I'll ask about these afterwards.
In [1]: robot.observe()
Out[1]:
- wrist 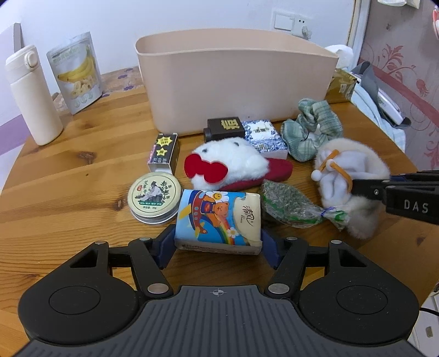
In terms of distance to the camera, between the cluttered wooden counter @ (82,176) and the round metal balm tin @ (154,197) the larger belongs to the cluttered wooden counter.
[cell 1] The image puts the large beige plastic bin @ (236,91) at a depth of 0.221 metres.
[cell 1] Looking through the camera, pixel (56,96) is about 0.415 metres away.
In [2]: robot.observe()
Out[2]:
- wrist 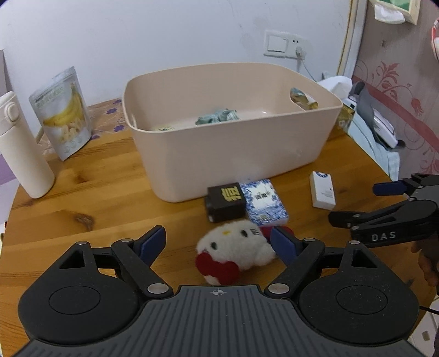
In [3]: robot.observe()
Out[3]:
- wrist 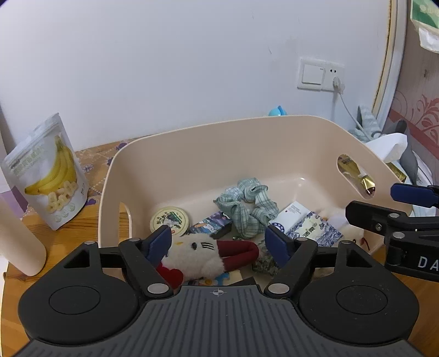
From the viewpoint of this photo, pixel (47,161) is 0.224 metres away.
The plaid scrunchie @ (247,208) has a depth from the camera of 0.254 metres.
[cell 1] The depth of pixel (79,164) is 0.234 metres.
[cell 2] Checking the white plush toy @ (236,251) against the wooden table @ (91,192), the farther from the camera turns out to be the wooden table.
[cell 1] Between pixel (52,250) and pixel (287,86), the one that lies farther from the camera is pixel (287,86).
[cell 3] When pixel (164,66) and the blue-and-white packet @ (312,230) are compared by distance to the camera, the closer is the blue-and-white packet @ (312,230).
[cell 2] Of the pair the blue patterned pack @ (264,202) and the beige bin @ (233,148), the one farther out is the blue patterned pack.
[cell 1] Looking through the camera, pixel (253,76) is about 0.211 metres away.
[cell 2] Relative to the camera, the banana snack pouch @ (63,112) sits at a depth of 0.283 metres.
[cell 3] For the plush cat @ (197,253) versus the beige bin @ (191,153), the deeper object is the beige bin.
